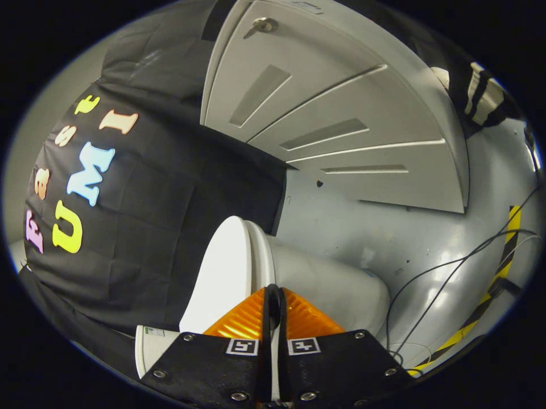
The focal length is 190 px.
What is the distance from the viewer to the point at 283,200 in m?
1.048

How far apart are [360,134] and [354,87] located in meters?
0.092

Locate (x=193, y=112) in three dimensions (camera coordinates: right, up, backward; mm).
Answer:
(-464, 620, -895)

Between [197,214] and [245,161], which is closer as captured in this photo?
[197,214]

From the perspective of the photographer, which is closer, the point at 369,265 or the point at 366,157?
the point at 366,157

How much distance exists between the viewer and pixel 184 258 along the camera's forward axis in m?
0.853

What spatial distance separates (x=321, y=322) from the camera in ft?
0.277

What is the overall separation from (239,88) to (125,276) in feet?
3.573

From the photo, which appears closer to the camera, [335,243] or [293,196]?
[335,243]

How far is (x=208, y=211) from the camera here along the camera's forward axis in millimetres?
941

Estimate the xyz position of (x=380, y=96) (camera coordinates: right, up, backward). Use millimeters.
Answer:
(98, 116, -123)

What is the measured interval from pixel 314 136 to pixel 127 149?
1.026 meters

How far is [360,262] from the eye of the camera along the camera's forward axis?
50.7cm

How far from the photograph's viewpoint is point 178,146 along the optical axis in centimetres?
89.5

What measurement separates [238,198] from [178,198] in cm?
32.8

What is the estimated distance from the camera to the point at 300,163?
0.438m

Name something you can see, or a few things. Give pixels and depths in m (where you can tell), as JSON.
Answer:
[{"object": "white toilet", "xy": [306, 278]}, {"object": "toilet lid", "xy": [223, 272]}, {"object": "grey door", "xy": [329, 108], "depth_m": 0.182}, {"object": "grey floor", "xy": [363, 227], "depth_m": 0.544}]

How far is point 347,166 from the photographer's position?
0.346 meters
